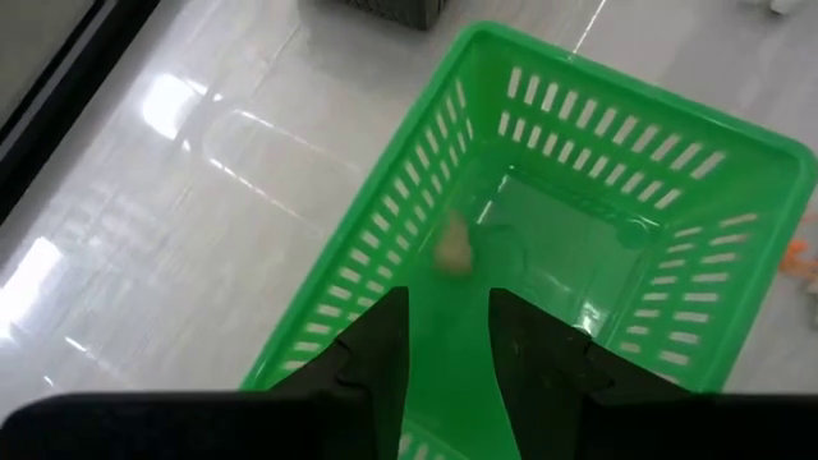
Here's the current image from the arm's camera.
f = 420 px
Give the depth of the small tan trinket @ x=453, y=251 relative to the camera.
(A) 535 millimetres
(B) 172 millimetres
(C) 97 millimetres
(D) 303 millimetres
(B) 172 millimetres
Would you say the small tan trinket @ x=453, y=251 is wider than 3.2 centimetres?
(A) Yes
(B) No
(B) No
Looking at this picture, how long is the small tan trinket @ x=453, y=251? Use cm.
2.7 centimetres
